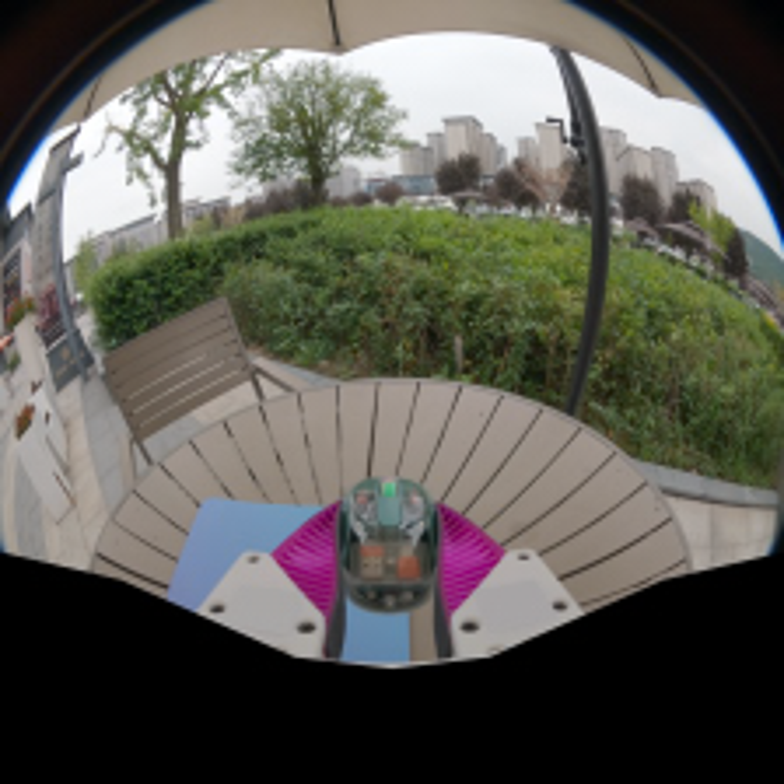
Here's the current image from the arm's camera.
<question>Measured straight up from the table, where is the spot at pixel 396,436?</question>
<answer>It's 0.0 inches up.</answer>
